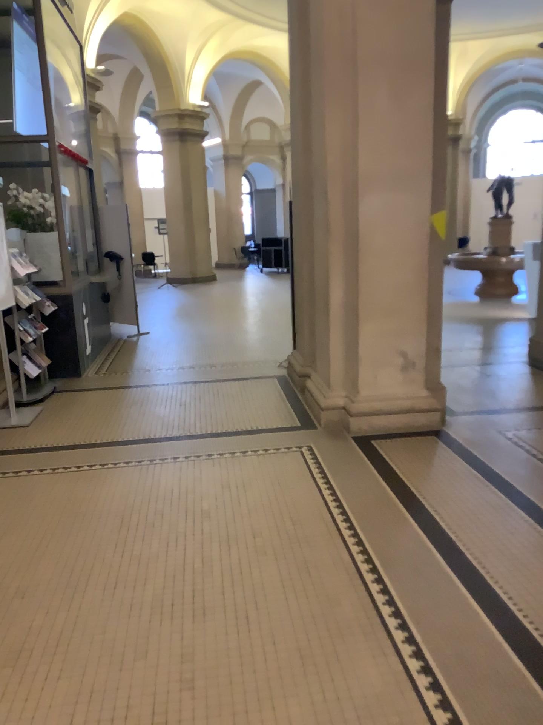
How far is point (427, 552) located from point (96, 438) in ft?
8.81

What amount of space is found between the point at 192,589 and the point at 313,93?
340 cm

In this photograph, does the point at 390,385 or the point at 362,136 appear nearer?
the point at 362,136

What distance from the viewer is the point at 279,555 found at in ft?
9.40

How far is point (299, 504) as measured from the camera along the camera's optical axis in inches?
133

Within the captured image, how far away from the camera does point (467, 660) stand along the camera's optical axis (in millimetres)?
2135

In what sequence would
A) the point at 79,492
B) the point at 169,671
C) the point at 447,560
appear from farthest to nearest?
the point at 79,492, the point at 447,560, the point at 169,671

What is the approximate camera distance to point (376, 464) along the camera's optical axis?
3918 mm

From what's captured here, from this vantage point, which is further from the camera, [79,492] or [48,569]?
[79,492]

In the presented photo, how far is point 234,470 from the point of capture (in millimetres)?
3891

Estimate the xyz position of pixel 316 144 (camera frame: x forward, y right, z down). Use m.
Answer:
(4.38, 0.34, -1.54)

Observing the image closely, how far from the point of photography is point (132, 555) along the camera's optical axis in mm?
2904

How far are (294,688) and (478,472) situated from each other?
2.08 meters

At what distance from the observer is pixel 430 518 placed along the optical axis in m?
3.17

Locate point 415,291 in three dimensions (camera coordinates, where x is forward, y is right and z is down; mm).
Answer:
(4367, 1062, -458)

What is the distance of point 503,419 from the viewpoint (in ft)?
15.0

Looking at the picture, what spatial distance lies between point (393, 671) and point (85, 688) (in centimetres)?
107

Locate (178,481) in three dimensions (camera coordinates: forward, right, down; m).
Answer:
(3.74, -0.58, 0.79)

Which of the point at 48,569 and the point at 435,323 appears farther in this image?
the point at 435,323

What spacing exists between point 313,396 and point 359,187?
1.70m

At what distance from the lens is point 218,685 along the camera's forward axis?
6.76 feet

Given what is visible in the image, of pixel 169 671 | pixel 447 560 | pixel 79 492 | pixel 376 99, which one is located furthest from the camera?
pixel 376 99

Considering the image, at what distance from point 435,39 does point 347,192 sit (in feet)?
3.71
